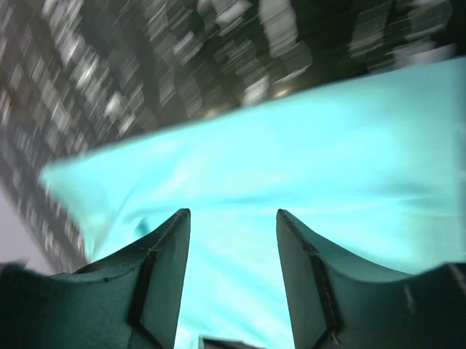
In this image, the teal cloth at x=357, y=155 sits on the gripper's right.
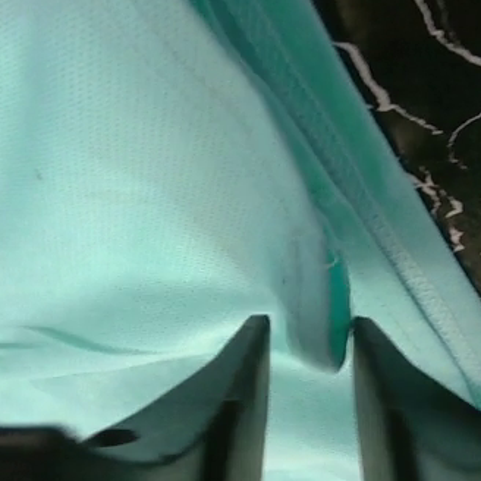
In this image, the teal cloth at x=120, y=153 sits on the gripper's left.
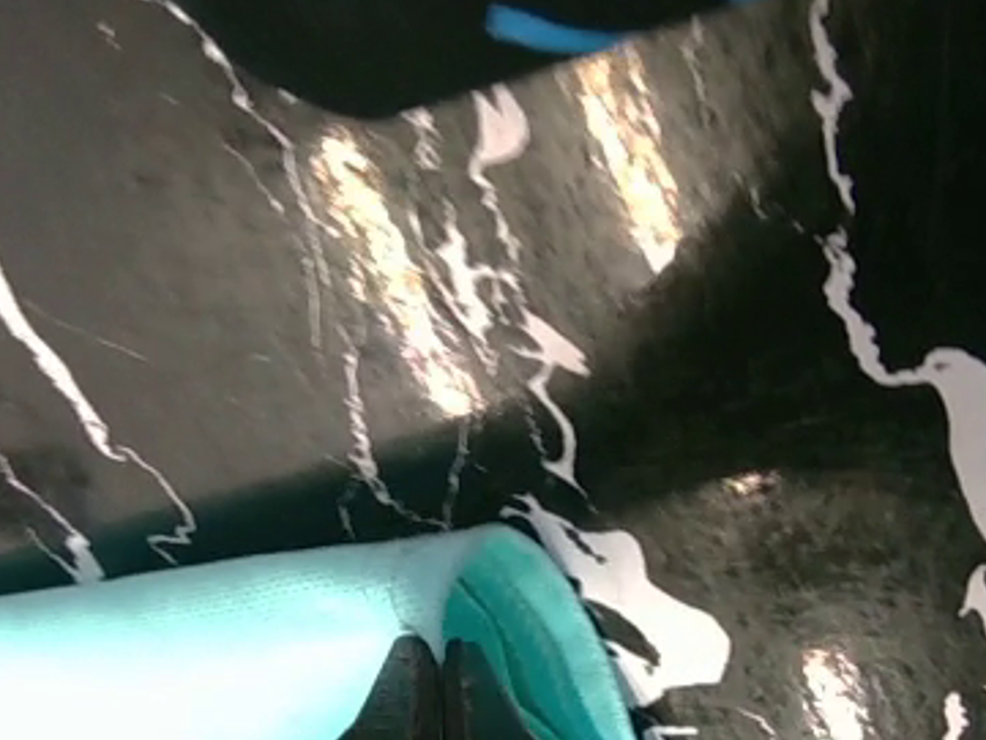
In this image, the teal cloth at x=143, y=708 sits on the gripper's left.
